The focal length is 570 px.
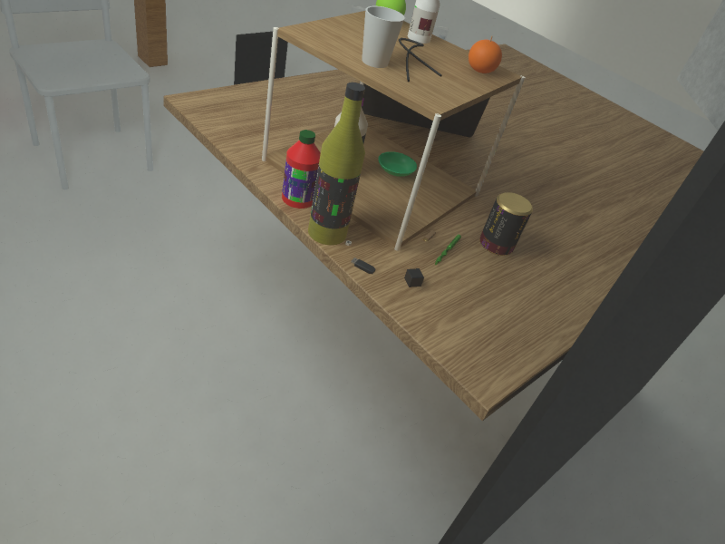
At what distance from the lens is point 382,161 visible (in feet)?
4.25

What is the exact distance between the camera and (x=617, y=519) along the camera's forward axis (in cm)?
180.2

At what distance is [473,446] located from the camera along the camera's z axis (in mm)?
1897

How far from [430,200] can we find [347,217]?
0.26 m

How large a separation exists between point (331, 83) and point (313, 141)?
60.5 cm

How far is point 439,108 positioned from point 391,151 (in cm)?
37.9

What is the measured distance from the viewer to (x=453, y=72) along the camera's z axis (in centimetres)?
106.9

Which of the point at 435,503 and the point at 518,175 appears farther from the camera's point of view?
the point at 435,503

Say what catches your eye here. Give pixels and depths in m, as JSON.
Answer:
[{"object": "plug", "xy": [363, 266], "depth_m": 1.036}, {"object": "can", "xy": [506, 223], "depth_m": 1.100}, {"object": "cup", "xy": [380, 34], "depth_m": 0.966}, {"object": "bowl", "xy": [397, 163], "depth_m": 1.312}]

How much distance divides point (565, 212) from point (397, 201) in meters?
0.42

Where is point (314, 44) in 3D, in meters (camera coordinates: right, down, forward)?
(-0.089, -0.415, 1.034)

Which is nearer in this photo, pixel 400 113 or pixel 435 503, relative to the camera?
pixel 400 113

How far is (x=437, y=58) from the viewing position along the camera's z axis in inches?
43.49

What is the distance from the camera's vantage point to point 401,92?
95.6cm

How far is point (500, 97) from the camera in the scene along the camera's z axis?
5.801 ft

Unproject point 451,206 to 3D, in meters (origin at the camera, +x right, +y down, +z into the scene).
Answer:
(0.195, -0.143, 1.233)

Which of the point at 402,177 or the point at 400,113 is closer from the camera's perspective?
the point at 402,177

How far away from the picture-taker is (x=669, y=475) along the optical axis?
1.97m
